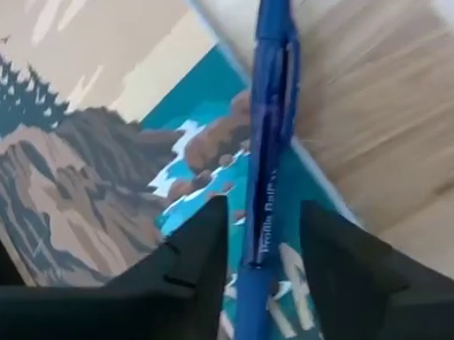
### If you widened the canvas to add room next to the blue pen at column 268, row 139 on the side away from the picture card at column 66, row 149, which edge would you extend, left or right?
A. left
B. right
B. right

### Reading this image like a line of English text, which would you reach first, the picture card at column 66, row 149 or the blue pen at column 268, row 139?
A. the picture card
B. the blue pen
A. the picture card

### Suppose a leash fixed at the camera lets a toy go as far as the blue pen at column 268, row 139 at most. Could the toy get to the picture card at column 66, row 149?
A. yes
B. no
B. no

